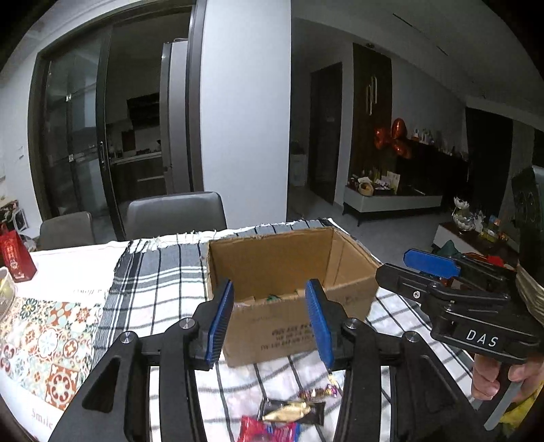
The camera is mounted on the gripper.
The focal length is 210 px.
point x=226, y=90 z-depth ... 1.07 m
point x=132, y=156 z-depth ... 2.72 m
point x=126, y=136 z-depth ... 2.70 m
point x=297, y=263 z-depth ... 0.38 m
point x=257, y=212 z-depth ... 1.53 m
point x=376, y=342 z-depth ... 0.07 m
